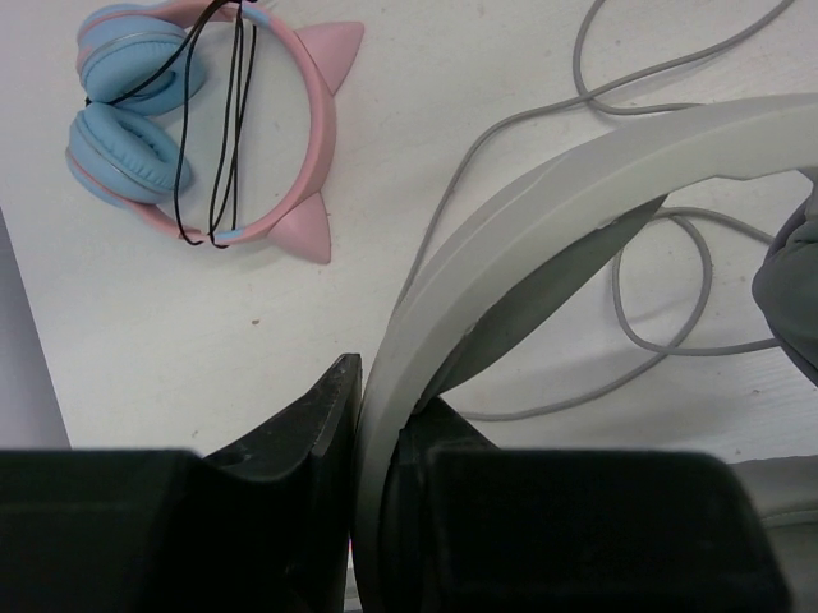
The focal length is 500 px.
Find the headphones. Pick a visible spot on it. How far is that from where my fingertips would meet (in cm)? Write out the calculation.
Where the fingertips would meet: at (381, 367), depth ≈ 14.9 cm
Headphones: at (123, 158), depth ≈ 34.8 cm
Ahead = object depth - fingertip depth = 34.8 - 14.9 = 19.9 cm
Right of the fingertips ≈ -18.8 cm
Down from the fingertips ≈ -12.4 cm
Straight-line distance = √(ahead² + right² + down²) = √(19.9² + (-18.8)² + (-12.4)²) = 30.1 cm
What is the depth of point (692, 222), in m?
0.295
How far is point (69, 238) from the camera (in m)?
0.467
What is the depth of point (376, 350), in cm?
37.0
